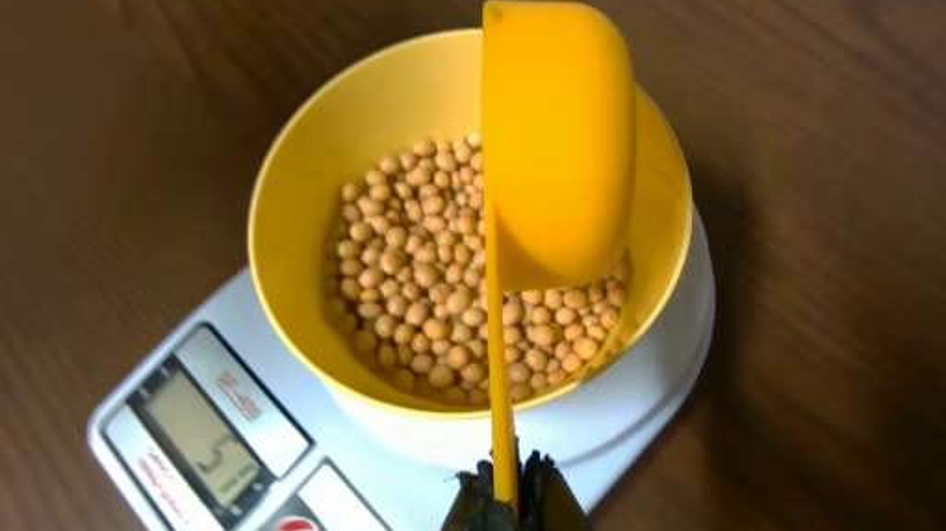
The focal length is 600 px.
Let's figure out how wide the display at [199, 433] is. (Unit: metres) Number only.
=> 0.018
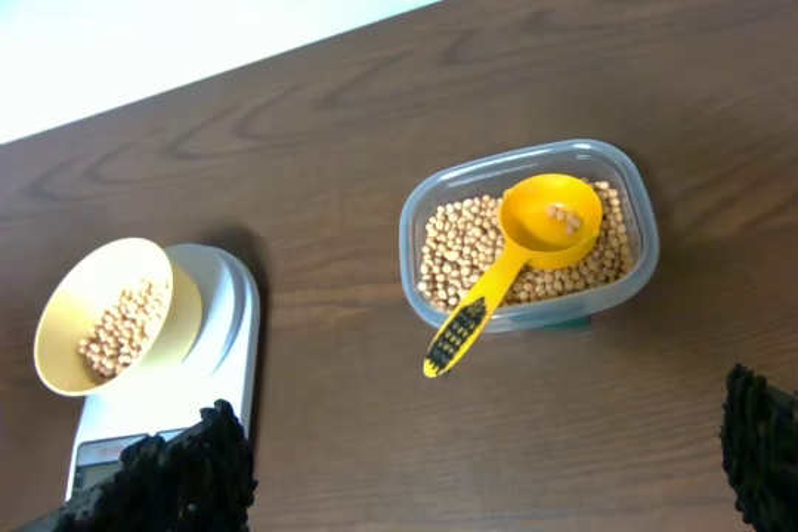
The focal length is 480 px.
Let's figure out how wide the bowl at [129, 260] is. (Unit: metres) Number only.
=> 0.123
